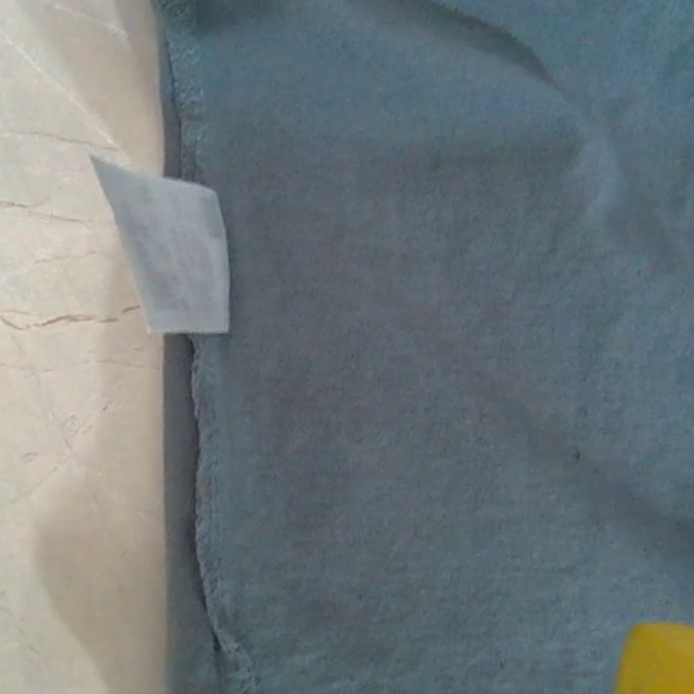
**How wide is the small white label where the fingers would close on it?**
0.022 m

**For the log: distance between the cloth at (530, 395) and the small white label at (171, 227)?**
0.087 m

